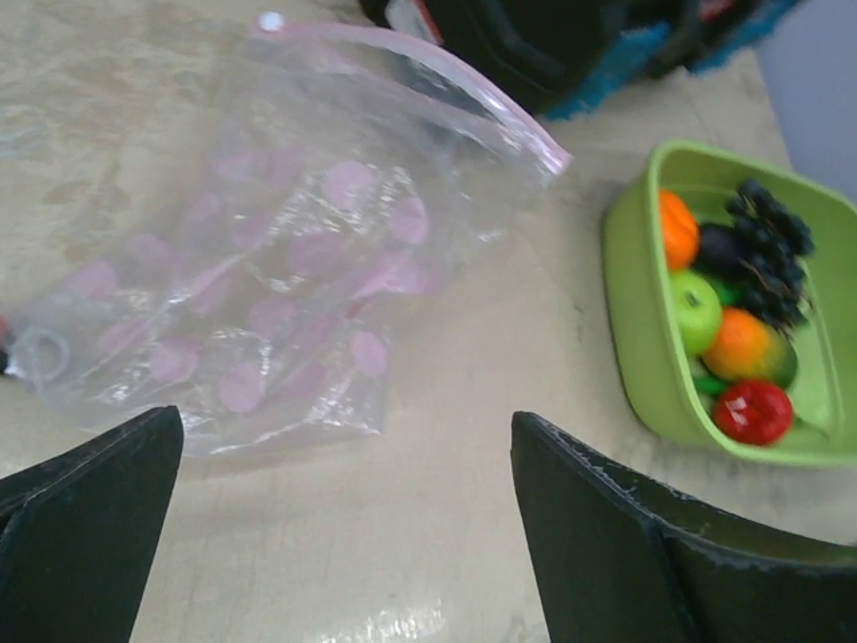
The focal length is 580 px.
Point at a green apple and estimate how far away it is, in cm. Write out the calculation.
Location: (694, 294)
Opposite edges: (690, 270), (707, 349)
Size in pixels = sqrt((707 - 690)**2 + (349 - 270)**2) = 81 px
Real size ~ 6.6 cm
Distance = focal length * real size / size in pixels = 580 * 6.6 / 81 = 47.3 cm
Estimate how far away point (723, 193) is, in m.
0.576
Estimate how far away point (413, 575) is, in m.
0.380
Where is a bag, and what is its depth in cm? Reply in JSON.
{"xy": [197, 331], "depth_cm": 28.3}
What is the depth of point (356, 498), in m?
0.377
